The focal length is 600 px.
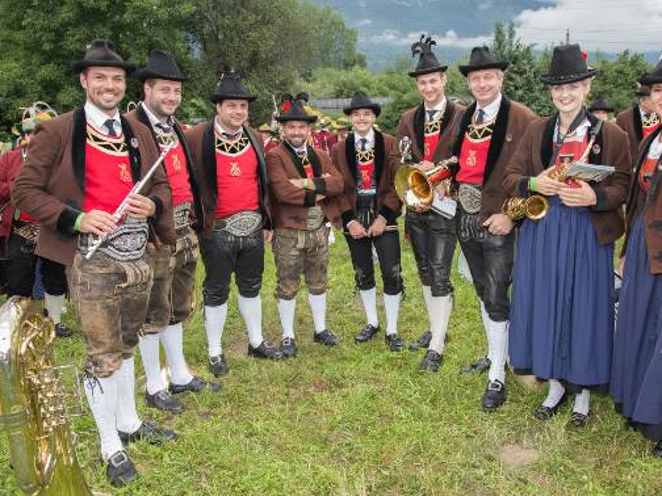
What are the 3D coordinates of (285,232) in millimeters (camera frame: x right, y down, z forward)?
(-451, -151, 6044)

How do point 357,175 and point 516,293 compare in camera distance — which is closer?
point 516,293

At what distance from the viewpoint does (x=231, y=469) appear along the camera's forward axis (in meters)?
4.14

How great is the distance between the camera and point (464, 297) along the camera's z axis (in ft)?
25.2

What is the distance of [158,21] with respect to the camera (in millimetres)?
28900

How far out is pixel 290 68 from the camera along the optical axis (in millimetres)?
37261

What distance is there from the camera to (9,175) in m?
6.74

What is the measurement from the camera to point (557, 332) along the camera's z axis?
4.28 m

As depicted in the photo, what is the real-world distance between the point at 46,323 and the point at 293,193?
9.73 feet

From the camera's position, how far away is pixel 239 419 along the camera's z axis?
4.84 meters

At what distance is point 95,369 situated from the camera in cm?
392

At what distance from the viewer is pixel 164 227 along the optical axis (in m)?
4.29

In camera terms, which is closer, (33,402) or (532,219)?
(33,402)

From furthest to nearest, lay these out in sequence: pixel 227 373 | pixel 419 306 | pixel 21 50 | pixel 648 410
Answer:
1. pixel 21 50
2. pixel 419 306
3. pixel 227 373
4. pixel 648 410

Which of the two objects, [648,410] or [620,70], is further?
[620,70]

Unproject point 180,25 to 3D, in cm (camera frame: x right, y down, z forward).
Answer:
(-817, -1213, 3309)

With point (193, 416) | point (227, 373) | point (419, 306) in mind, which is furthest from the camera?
point (419, 306)

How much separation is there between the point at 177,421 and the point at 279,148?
2.70m

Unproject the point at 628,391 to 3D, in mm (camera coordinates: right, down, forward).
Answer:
(2041, 987, 4039)

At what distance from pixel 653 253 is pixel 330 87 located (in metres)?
44.9

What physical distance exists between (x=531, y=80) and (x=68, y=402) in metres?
16.8

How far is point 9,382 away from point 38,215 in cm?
120

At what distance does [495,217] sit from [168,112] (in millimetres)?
2727
